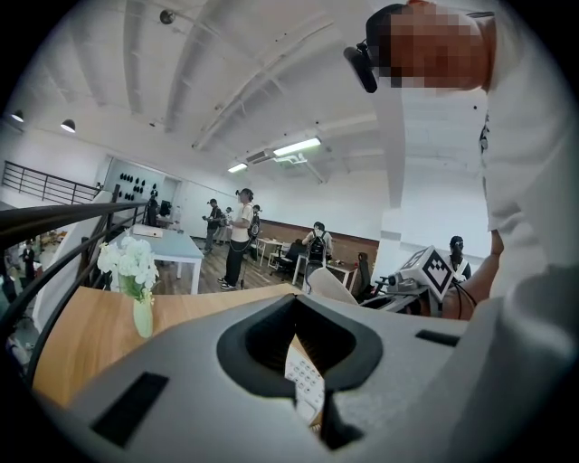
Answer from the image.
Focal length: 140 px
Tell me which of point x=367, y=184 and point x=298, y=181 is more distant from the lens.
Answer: Point x=298, y=181
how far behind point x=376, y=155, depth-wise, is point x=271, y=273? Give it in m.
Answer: Approx. 0.9 m
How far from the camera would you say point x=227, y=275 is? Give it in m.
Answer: Approx. 2.1 m
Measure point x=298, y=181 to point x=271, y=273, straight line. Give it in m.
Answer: Approx. 2.9 m
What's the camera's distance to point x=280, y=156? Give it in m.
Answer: Approx. 3.0 m
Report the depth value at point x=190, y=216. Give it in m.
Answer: Approx. 4.7 m
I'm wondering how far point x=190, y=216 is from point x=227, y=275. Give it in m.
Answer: Approx. 4.2 m
